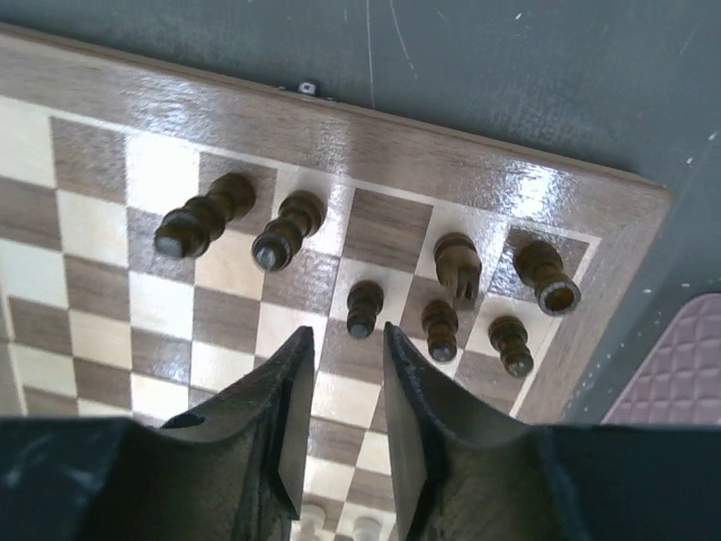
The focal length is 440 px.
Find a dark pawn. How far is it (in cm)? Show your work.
Pixel: (364, 307)
Opposite edges: (348, 309), (381, 309)
Size in the image = 381 - 348 = 33 px
Actual size: about 1.4 cm
Distance from the camera = focal length * actual size / size in the image = 440 * 1.4 / 33 = 18.7 cm
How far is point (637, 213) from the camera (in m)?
0.161
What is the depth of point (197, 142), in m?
0.168
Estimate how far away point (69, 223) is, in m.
0.188
